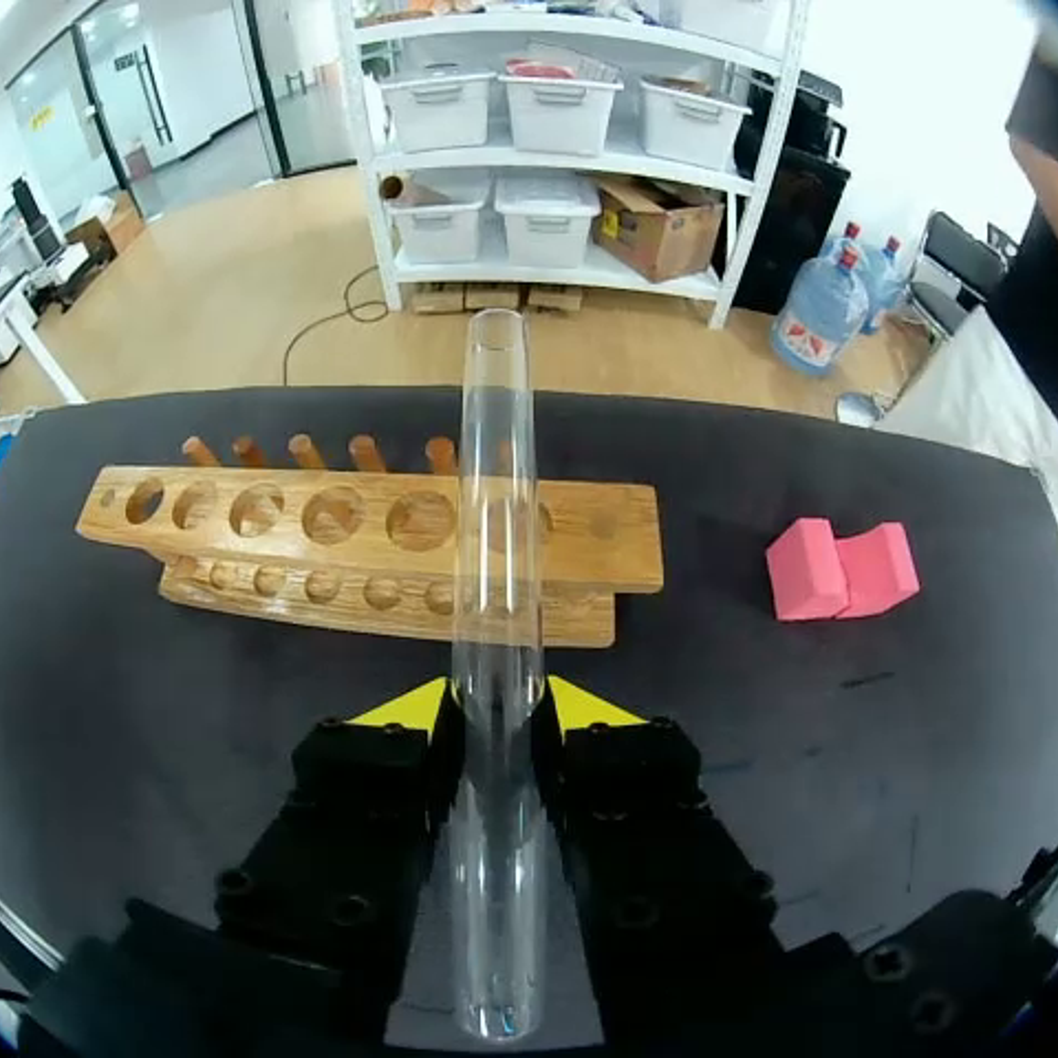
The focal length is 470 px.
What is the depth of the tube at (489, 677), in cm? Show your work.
Real span ≈ 2.0 cm
Edge pixels: (452, 677), (543, 677)
Span in the image = 543 − 452 = 91 px
Depth = focal length × real span / span in the image = 470 × 2.0 / 91 = 10.3 cm
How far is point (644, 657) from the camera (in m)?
0.205
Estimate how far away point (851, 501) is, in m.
0.248
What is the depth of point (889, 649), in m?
0.199
